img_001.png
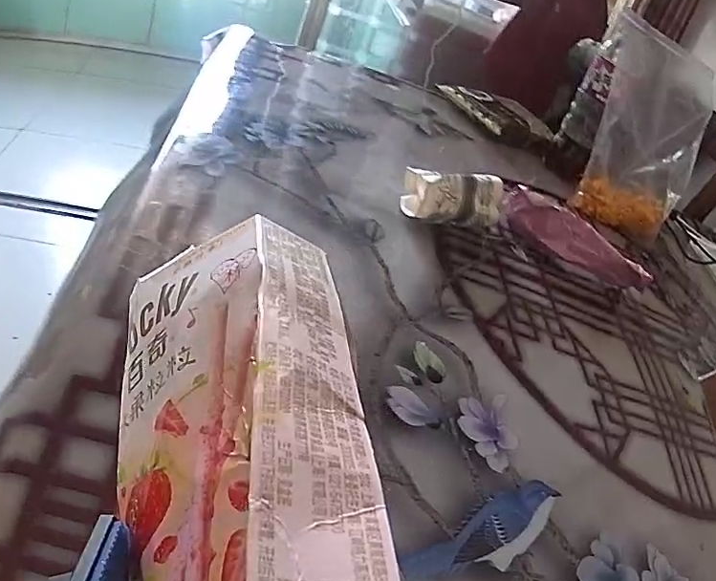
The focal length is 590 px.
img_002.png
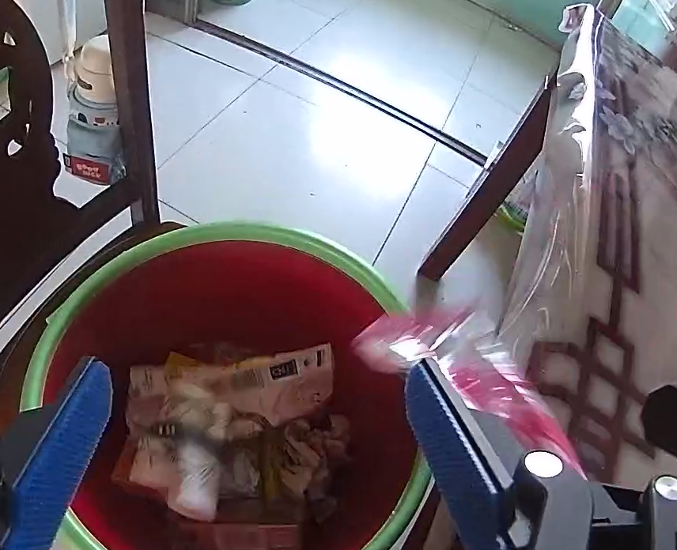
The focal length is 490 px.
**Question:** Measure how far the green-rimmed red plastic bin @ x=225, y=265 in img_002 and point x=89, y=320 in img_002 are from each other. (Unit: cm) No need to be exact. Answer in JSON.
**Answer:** {"value_cm": 10}

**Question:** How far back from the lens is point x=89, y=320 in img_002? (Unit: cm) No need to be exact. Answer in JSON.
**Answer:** {"value_cm": 28}

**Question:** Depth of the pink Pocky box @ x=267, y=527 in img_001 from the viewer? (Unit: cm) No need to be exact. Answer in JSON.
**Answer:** {"value_cm": 8}

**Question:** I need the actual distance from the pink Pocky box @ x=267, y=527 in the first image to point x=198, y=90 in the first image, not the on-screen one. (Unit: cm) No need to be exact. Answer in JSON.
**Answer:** {"value_cm": 56}

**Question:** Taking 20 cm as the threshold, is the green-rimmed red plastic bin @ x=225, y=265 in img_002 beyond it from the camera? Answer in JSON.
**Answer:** {"value": true}

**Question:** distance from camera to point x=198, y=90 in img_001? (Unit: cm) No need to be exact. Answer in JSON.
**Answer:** {"value_cm": 57}

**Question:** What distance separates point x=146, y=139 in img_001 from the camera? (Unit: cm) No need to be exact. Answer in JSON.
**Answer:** {"value_cm": 191}

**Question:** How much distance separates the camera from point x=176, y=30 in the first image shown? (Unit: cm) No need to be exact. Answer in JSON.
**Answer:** {"value_cm": 246}

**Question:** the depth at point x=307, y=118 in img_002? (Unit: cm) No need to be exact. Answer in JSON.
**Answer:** {"value_cm": 141}

